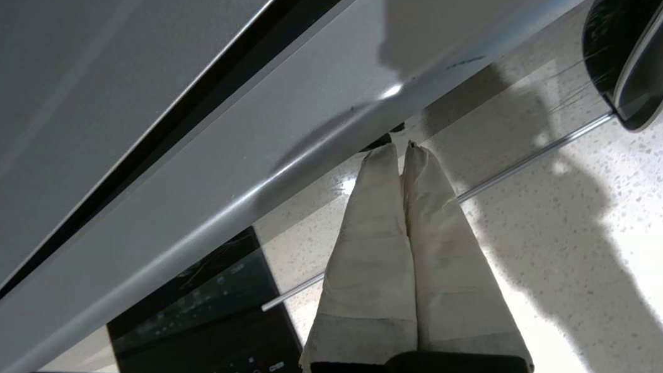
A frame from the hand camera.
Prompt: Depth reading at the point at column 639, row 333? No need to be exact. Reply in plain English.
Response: Relative to the camera, the point at column 639, row 333 sits at a depth of 28 centimeters.

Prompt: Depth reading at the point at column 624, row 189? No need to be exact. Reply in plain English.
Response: Relative to the camera, the point at column 624, row 189 sits at a depth of 29 centimeters.

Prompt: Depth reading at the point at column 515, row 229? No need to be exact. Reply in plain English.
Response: Relative to the camera, the point at column 515, row 229 sits at a depth of 33 centimeters.

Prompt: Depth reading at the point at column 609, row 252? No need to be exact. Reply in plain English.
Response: Relative to the camera, the point at column 609, row 252 sits at a depth of 30 centimeters.

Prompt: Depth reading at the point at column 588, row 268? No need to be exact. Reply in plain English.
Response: Relative to the camera, the point at column 588, row 268 sits at a depth of 30 centimeters.

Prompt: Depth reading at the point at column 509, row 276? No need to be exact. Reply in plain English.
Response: Relative to the camera, the point at column 509, row 276 sits at a depth of 33 centimeters.

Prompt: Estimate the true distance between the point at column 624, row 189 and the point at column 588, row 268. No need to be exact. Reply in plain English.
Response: The real-world distance between the point at column 624, row 189 and the point at column 588, row 268 is approximately 7 centimeters.

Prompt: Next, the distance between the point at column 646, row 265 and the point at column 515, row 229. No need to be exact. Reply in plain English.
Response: The distance from the point at column 646, row 265 to the point at column 515, row 229 is 9 centimeters.

